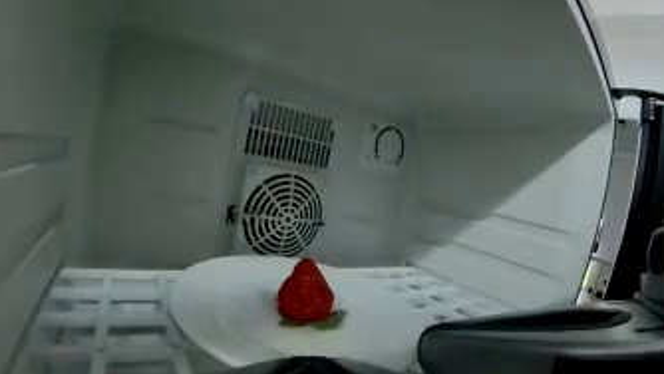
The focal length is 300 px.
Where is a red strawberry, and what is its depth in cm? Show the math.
Position in the image: (307, 299)
Edges: (290, 275), (317, 322)
Size in pixels = √((317 - 290)² + (322 - 275)²) = 54 px
True size ≈ 3.1 cm
Distance from the camera = focal length × true size / size in pixels = 300 × 3.1 / 54 = 17.2 cm
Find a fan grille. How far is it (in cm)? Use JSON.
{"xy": [281, 219], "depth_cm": 26.1}
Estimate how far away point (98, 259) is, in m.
0.199
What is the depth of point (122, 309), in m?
0.148
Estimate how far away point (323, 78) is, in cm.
25.3
